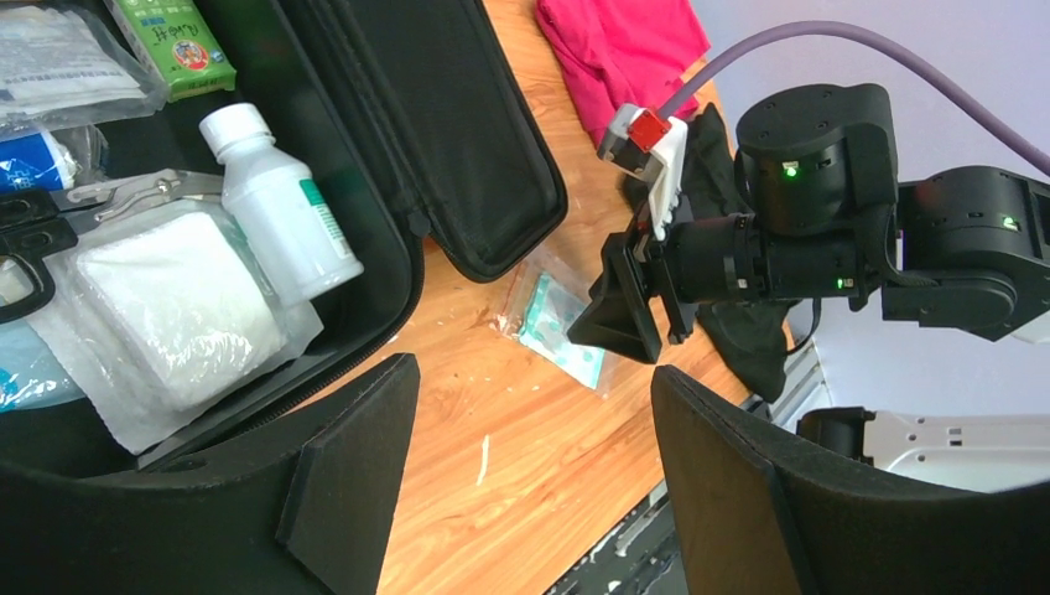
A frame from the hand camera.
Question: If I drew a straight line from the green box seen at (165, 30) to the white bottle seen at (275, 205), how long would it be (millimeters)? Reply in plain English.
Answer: The Euclidean distance from the green box seen at (165, 30) to the white bottle seen at (275, 205) measures 101 mm.

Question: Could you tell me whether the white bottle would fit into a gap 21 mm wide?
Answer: no

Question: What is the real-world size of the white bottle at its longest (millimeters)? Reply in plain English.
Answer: A ruler laid along the white bottle would read about 99 mm.

